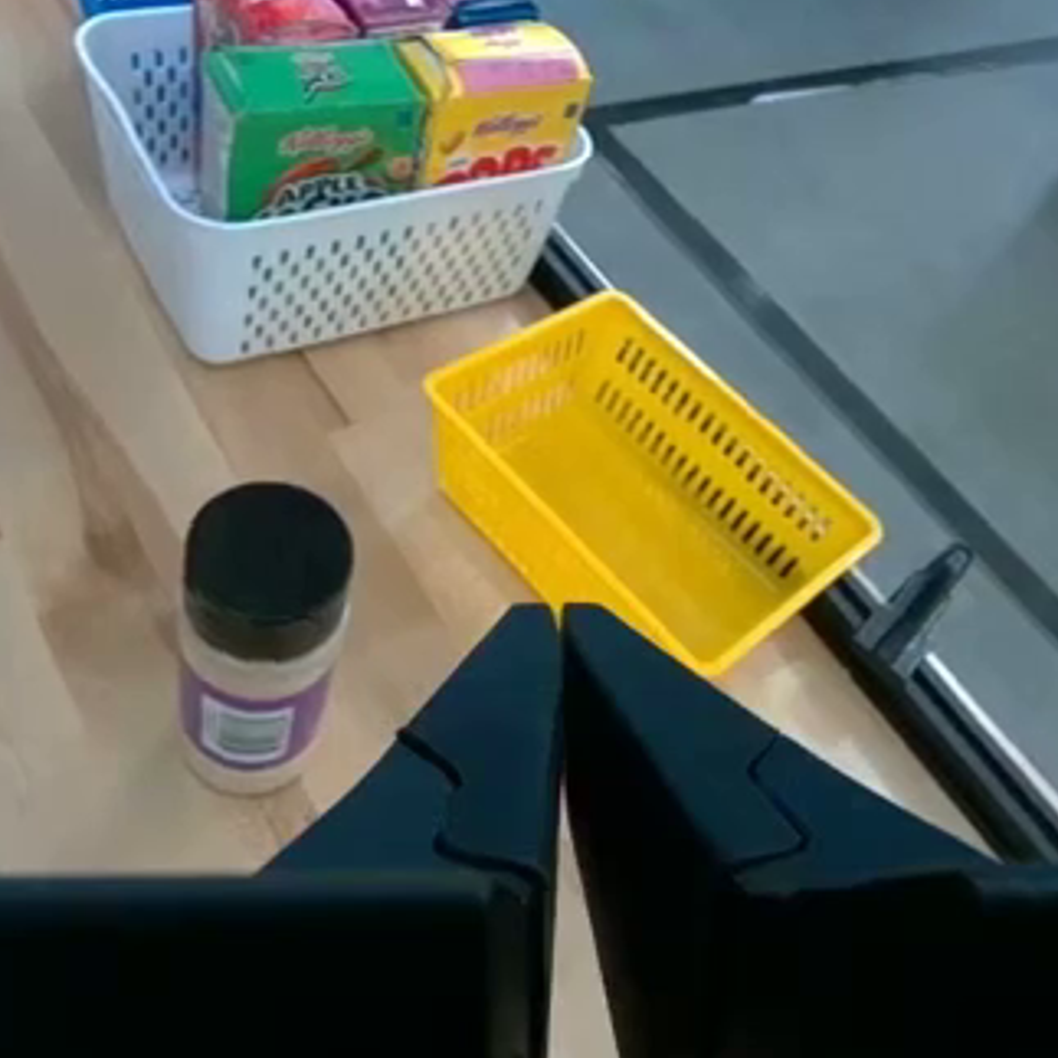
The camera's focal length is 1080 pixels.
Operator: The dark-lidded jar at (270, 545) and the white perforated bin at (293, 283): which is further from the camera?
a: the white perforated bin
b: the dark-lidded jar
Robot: a
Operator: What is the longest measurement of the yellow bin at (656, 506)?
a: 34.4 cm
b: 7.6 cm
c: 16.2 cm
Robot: c
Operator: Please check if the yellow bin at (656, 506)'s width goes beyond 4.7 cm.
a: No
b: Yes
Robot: b
